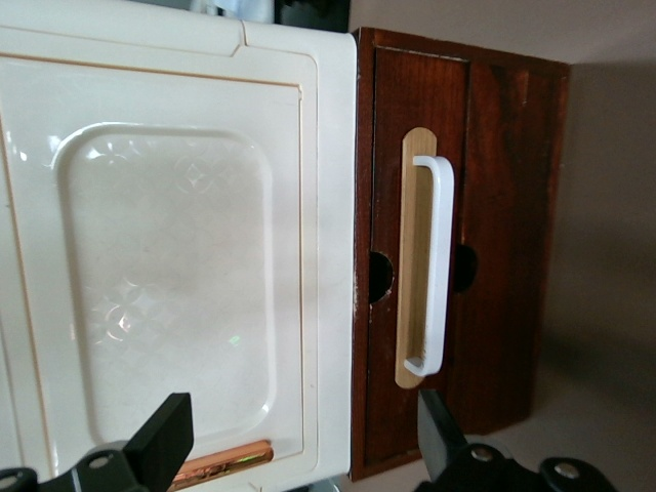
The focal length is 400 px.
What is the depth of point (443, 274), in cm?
28.1
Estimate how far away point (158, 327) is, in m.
0.246
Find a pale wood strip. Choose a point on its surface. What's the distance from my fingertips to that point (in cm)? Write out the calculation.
Where the fingertips would meet: pixel (301, 378), depth ~ 16.3 cm
Pale wood strip: pixel (407, 271), depth ~ 30.5 cm
Forward = object depth - fingertip depth = 30.5 - 16.3 = 14.2 cm
Right of the fingertips ~ 7.1 cm
Down from the fingertips ~ -3.7 cm
Distance = sqrt(forward**2 + right**2 + down**2) = sqrt(14.2**2 + 7.1**2 + (-3.7)**2) = 16.3 cm
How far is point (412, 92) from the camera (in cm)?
27.9
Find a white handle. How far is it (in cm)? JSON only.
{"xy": [437, 267], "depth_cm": 27.8}
